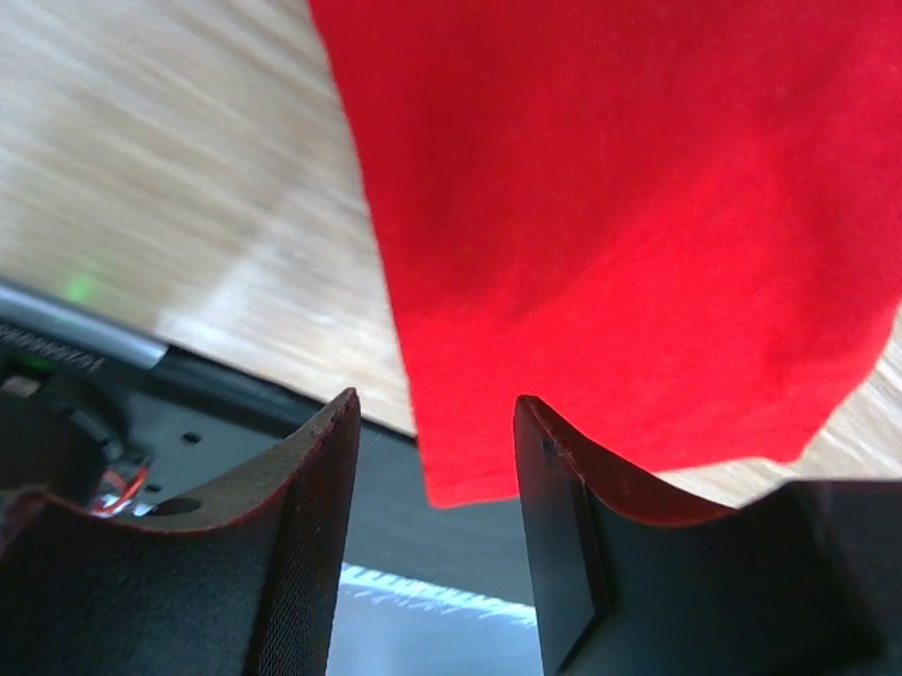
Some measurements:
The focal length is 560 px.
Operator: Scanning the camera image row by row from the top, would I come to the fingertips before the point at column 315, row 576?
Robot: yes
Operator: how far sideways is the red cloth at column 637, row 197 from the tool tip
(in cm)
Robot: right by 5.1
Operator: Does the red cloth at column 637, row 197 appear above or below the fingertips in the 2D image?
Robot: above
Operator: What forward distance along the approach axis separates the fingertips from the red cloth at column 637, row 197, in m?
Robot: 0.036
